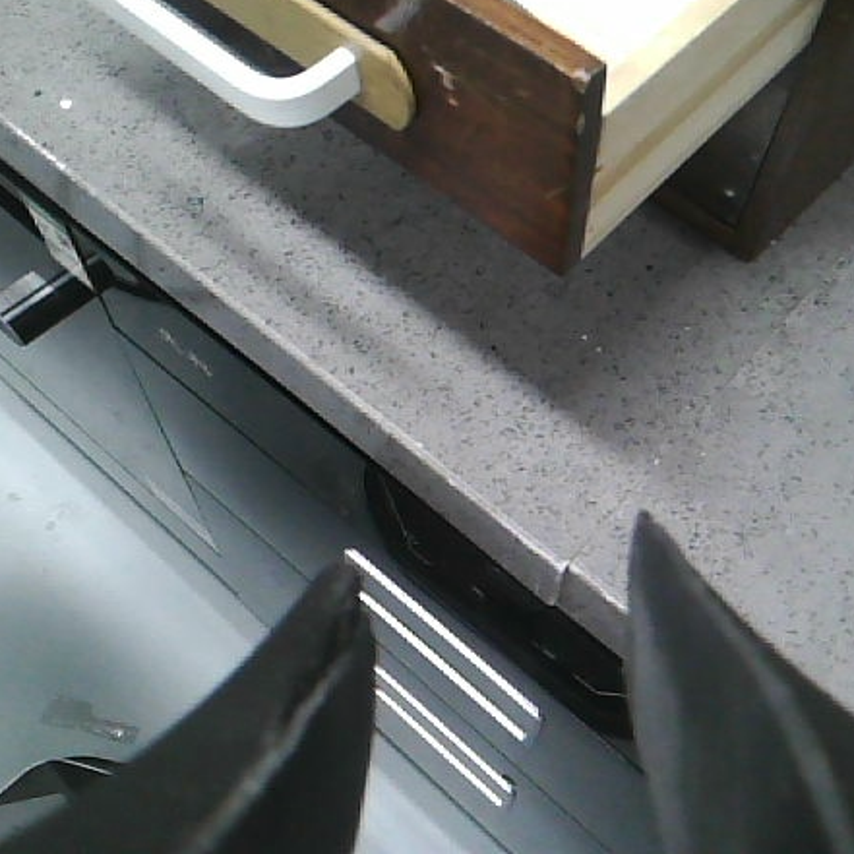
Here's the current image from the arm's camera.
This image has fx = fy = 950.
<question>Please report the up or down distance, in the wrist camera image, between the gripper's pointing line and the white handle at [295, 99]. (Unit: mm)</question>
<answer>46 up</answer>
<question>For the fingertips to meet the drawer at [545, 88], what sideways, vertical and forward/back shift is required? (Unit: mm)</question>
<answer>11 to the right; 52 up; 159 forward</answer>
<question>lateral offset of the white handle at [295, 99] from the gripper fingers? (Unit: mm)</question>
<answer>60 to the left</answer>
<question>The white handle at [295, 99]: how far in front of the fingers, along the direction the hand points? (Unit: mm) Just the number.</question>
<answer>188</answer>
